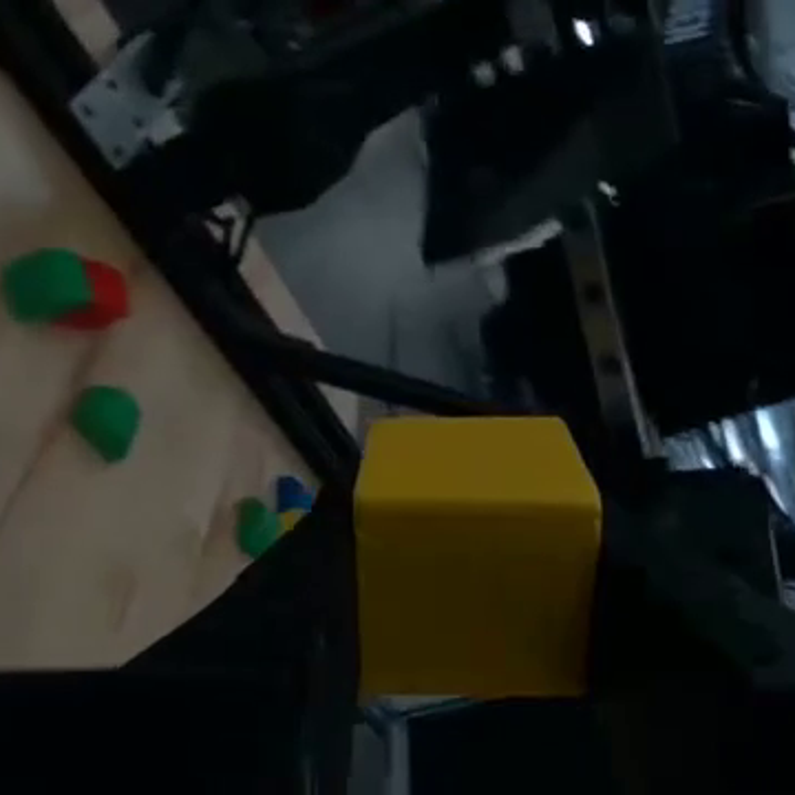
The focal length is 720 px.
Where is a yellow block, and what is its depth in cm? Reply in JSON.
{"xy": [475, 489], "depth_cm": 9.2}
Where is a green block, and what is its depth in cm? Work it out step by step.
Position in the image: (107, 409)
Edge pixels: (82, 391), (131, 440)
Span in the image = sqrt((131 - 82)**2 + (440 - 391)**2) = 69 px
Physical span ~ 3.9 cm
Depth = focal length * physical span / span in the image = 720 * 3.9 / 69 = 40.7 cm
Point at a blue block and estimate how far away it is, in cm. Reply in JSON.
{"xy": [290, 484], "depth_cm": 60.8}
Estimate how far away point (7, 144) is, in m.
0.424
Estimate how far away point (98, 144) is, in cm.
47.5
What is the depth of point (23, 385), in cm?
37.7
